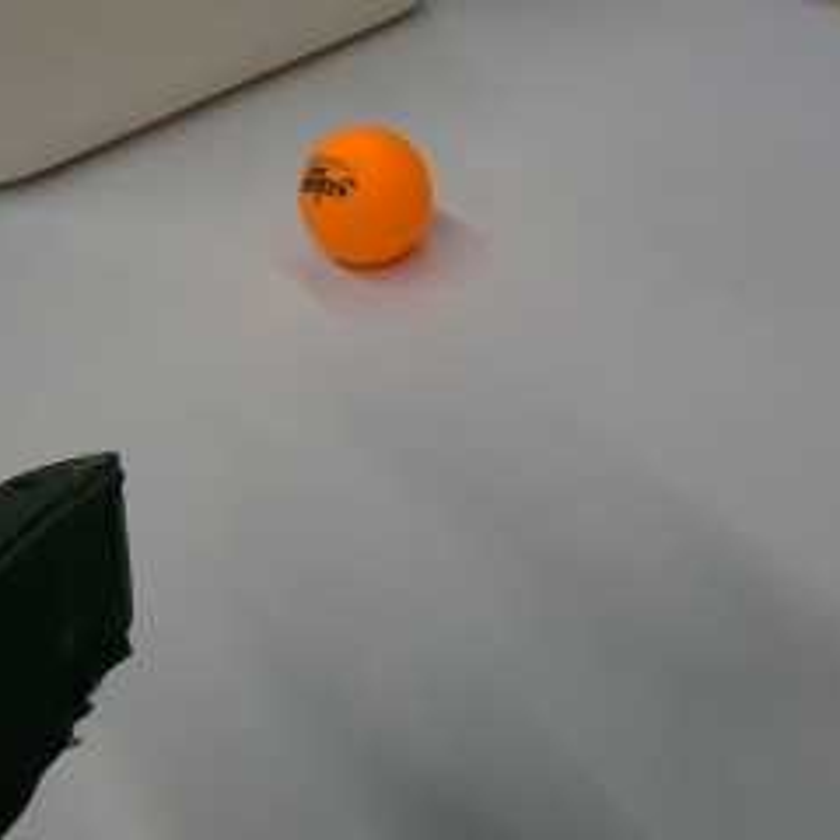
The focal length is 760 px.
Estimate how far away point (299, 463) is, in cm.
18.9
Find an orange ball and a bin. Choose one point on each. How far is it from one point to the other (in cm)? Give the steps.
Orange ball: pixel (362, 194), depth ~ 21.2 cm
Bin: pixel (82, 71), depth ~ 26.5 cm
Gap in the image plane ~ 11.9 cm
Depth gap = 26.5 - 21.2 = 5.3 cm
Straight-line distance = sqrt(gap in the image plane**2 + depth gap**2) = sqrt(11.9**2 + 5.3**2) = 13.0 cm
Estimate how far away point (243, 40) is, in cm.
30.0
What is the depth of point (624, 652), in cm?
15.2
